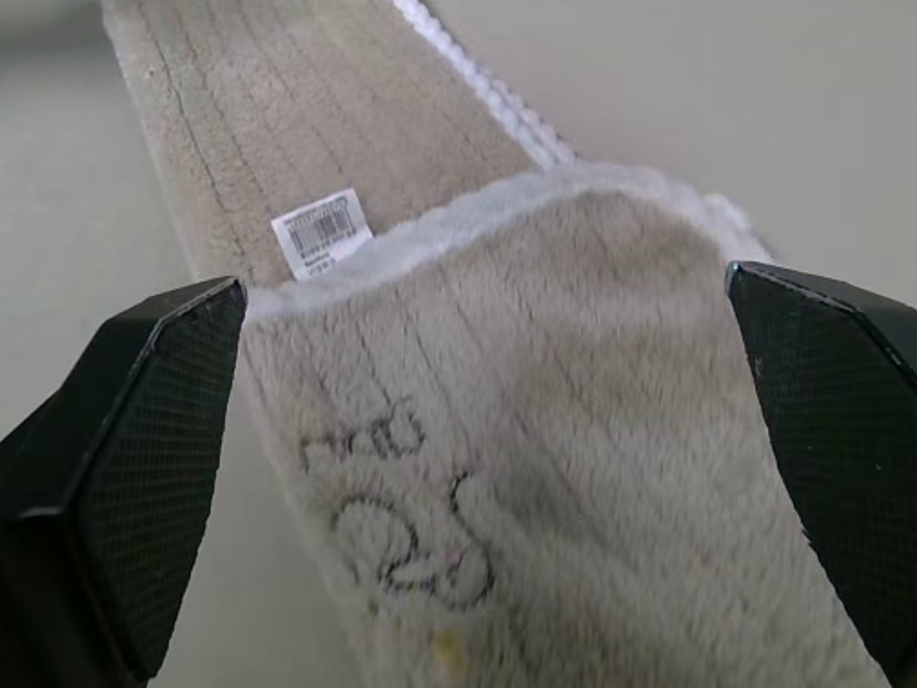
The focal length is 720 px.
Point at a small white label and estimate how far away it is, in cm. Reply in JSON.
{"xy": [324, 233], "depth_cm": 19.2}
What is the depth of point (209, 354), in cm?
8.9
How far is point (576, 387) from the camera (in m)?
0.157
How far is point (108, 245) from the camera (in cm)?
21.0
